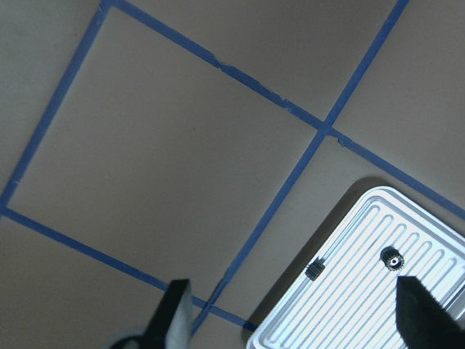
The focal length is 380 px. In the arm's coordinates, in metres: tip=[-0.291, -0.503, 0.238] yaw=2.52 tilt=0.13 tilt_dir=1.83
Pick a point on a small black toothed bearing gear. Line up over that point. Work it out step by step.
Small black toothed bearing gear: pixel (391, 258)
Spot straight below the gripper: (252, 165)
Offset right in the picture ≈ 0.151 m
Offset up in the picture ≈ -0.110 m
Picture right, in the arm's axes = (cos(yaw), sin(yaw)) = (cos(2.52), sin(2.52)) = (-0.813, 0.582)
Picture up, in the arm's axes = (-sin(yaw), cos(yaw)) = (-0.582, -0.813)
Move = offset right × picture right + offset up × picture up = 0.151 × (-0.813, 0.582) + (-0.110) × (-0.582, -0.813) = (-0.059, 0.177) m
New position = tip + move = (-0.291, -0.503) + (-0.059, 0.177) = (-0.350, -0.326) m
Length of the move = √((-0.059)² + 0.177²) = 0.187 m
Lined up before the move (within 0.02 m)? 0.187 ≥ 0.02, so no
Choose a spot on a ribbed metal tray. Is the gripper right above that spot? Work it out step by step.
Ribbed metal tray: pixel (340, 310)
Spot straight below the gripper: (252, 165)
Offset right in the picture ≈ 0.097 m
Offset up in the picture ≈ -0.175 m
Picture right, in the arm's axes = (cos(yaw), sin(yaw)) = (cos(2.52), sin(2.52)) = (-0.813, 0.582)
Picture up, in the arm's axes = (-sin(yaw), cos(yaw)) = (-0.582, -0.813)
Move = offset right × picture right + offset up × picture up = 0.097 × (-0.813, 0.582) + (-0.175) × (-0.582, -0.813) = (0.023, 0.199) m
New position = tip + move = (-0.291, -0.503) + (0.023, 0.199) = (-0.268, -0.304) m
Length of the move = √(0.023² + 0.199²) = 0.200 m
Lined up (within 0.02 m)? 0.200 ≥ 0.02, so no
